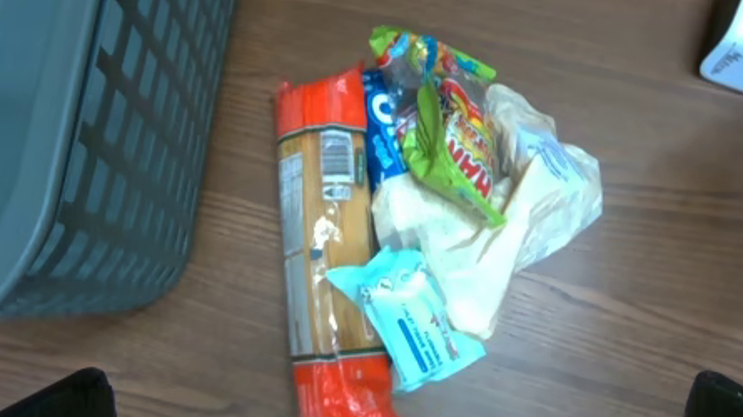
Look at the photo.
Operator: For this image, determine the depth of the green candy bag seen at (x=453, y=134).
(A) 174 cm
(B) 65 cm
(C) 106 cm
(D) 40 cm
Robot: D
Operator: State the lateral offset of the light blue packet with respect to the gripper tips. Measure in centimetres. A rough figure will do.
Robot: right: 1 cm
Operator: Need the left-right offset of the green candy bag wrt the fingertips.
(A) right: 4 cm
(B) left: 4 cm
Robot: A
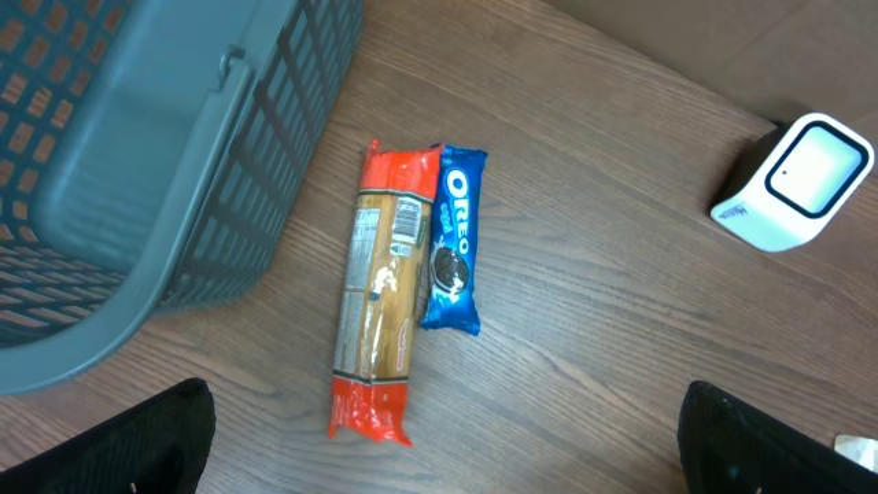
Operator: For this image, determine the depth of the orange cracker pack seen at (x=377, y=309).
(A) 42 cm
(B) 21 cm
(C) 83 cm
(D) 167 cm
Robot: A
Operator: State the lateral offset of the orange cracker pack seen at (x=377, y=309) with respect to the gripper tips.
(A) left: 6 cm
(B) right: 6 cm
Robot: A
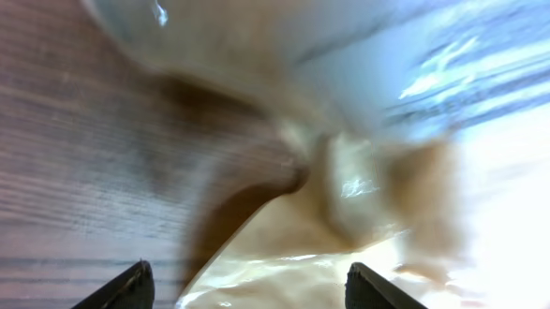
Operator: For this image, determine the depth of the blurred pouch seen at (x=325, y=235).
(A) 63 cm
(B) 22 cm
(C) 13 cm
(D) 38 cm
Robot: C
Operator: State the lateral offset of the blurred pouch seen at (x=325, y=235) with respect to the gripper tips.
(A) left: 3 cm
(B) right: 3 cm
Robot: B
